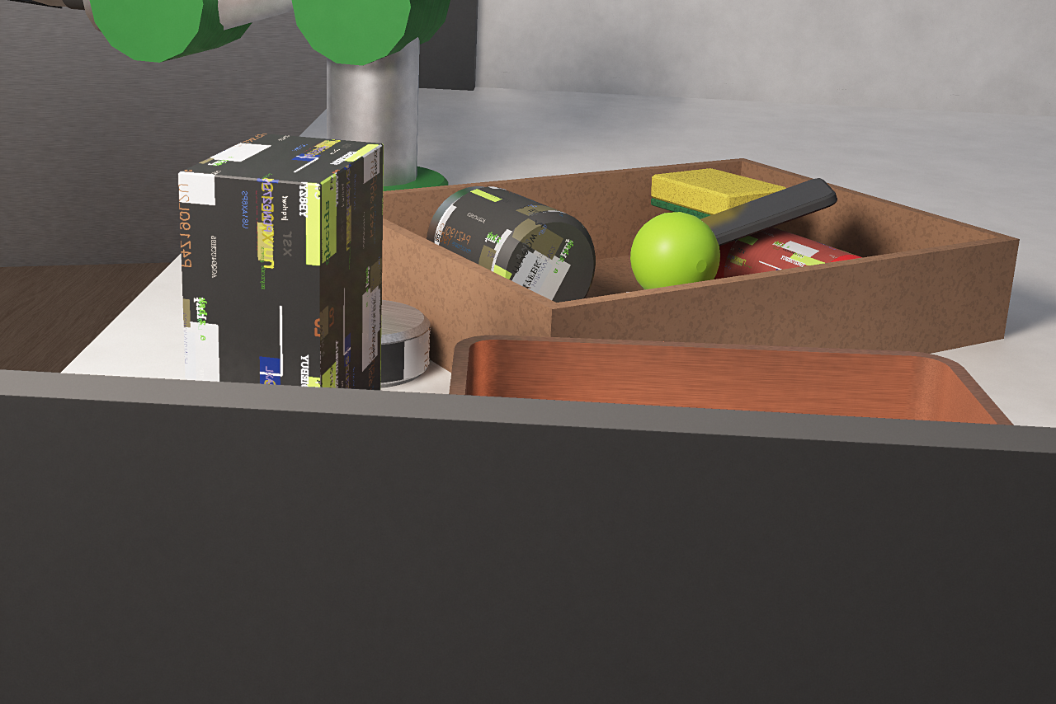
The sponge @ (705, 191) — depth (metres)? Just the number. 1.124
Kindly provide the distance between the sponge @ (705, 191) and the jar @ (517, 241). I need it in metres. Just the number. 0.210
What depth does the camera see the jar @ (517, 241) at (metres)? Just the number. 0.980
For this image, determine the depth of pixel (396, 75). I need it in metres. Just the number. 1.256
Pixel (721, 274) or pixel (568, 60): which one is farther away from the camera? pixel (568, 60)
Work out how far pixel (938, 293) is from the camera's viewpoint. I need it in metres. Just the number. 1.004
